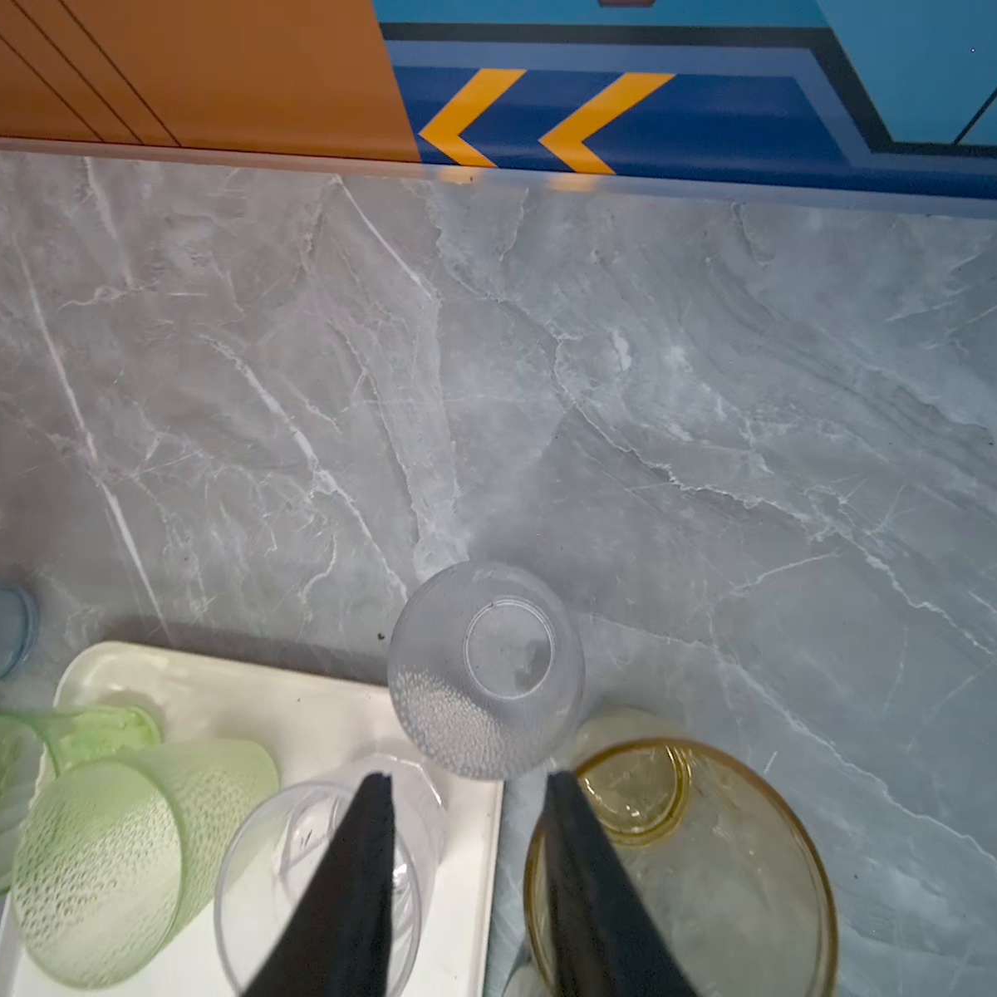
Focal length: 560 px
The range from the camera to the white tray at <322, 721> is 31.6cm.
I need to move sideways to line up with the white tray at <322, 721>, and the move is 8.5cm to the left.
